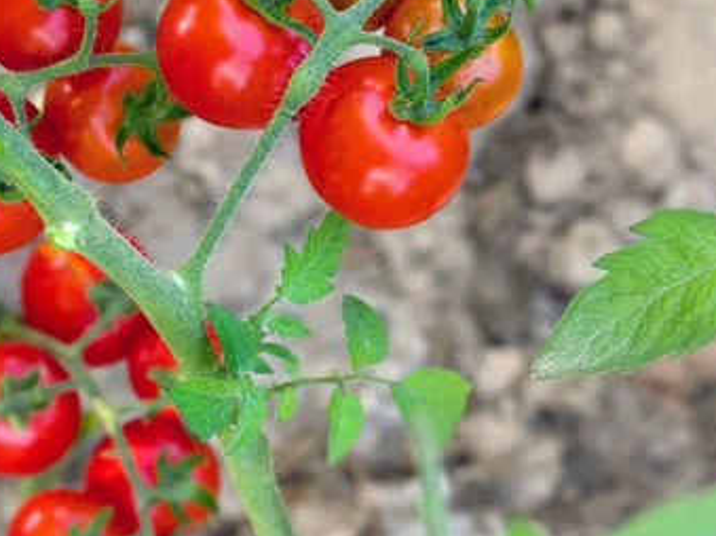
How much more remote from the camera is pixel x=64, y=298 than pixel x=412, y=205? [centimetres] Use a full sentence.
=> Depth-wise, pixel x=64, y=298 exceeds pixel x=412, y=205 by 10.7 cm.
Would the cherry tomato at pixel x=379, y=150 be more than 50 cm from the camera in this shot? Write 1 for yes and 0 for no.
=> 0
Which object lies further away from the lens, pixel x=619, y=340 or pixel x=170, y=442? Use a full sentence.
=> Of pixel x=619, y=340 and pixel x=170, y=442, the more remote from the camera is pixel x=170, y=442.
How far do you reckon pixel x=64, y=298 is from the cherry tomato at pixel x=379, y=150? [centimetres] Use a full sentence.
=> The vector from pixel x=64, y=298 to the cherry tomato at pixel x=379, y=150 has a length of 13.6 cm.
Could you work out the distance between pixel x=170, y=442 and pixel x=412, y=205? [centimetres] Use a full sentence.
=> The actual distance between pixel x=170, y=442 and pixel x=412, y=205 is close to 12.7 cm.
